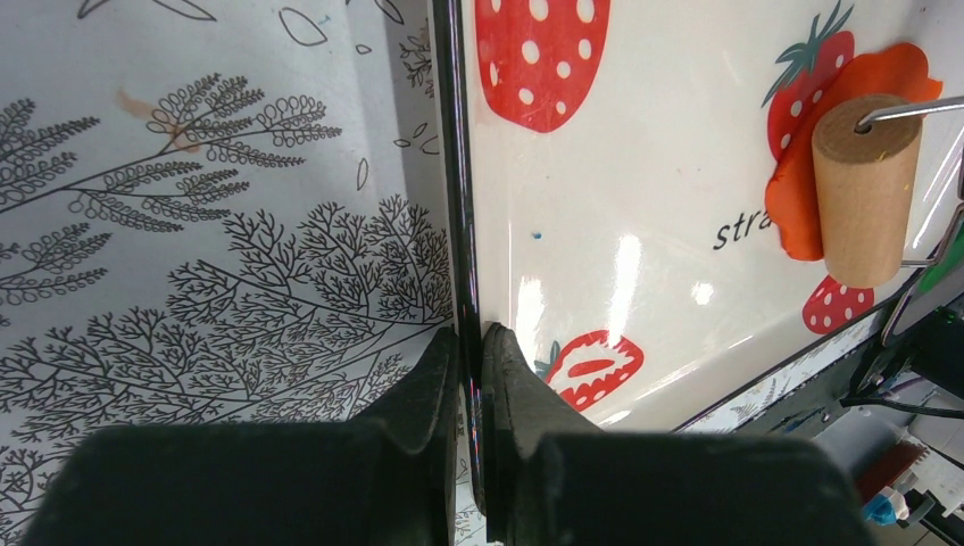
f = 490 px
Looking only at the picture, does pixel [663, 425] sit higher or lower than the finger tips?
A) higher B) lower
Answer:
B) lower
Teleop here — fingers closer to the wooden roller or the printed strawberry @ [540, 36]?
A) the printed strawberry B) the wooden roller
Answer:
A) the printed strawberry
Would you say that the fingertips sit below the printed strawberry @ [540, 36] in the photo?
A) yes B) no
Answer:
A) yes
